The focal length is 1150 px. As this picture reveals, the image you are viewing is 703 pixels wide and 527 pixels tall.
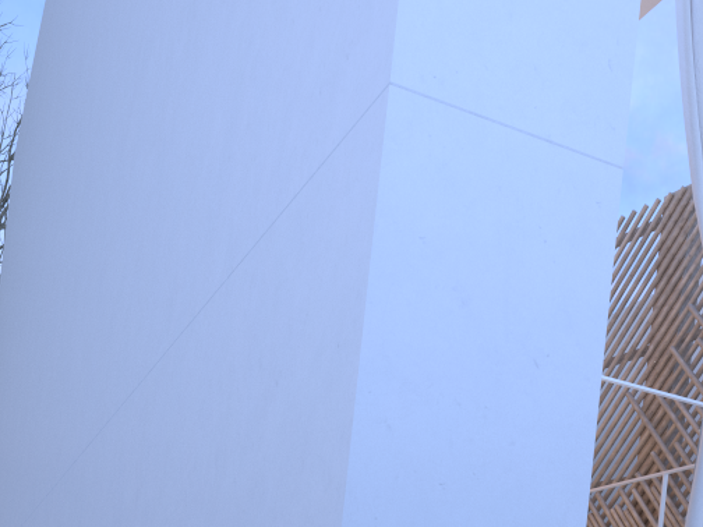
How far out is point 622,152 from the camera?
3.08 ft

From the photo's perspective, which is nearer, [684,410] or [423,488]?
[423,488]

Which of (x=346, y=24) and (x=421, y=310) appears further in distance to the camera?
(x=346, y=24)

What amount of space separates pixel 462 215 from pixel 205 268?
1.94ft

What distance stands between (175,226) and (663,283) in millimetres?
5745

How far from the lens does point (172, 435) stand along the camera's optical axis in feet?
4.70

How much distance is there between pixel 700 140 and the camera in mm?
3583

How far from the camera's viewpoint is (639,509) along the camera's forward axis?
6.56 meters

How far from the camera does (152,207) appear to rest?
191 cm

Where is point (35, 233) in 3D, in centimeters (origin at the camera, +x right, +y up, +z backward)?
(-121, 8, -494)

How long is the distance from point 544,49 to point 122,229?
1.42 meters

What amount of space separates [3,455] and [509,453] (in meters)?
4.58

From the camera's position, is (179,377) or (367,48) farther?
(179,377)

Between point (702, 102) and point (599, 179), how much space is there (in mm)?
2833

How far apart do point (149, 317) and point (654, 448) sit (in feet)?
17.7

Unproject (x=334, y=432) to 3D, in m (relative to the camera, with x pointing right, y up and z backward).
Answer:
(-0.01, -0.11, -0.83)

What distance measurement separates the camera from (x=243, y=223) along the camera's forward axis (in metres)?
1.26

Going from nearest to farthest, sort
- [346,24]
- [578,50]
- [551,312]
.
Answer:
[551,312] < [578,50] < [346,24]

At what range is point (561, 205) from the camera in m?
0.91

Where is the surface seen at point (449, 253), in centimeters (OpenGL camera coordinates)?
(7, 1, -86)

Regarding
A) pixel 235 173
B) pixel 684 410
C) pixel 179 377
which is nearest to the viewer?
pixel 235 173

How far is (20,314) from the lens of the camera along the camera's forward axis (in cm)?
526

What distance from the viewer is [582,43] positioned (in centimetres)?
95
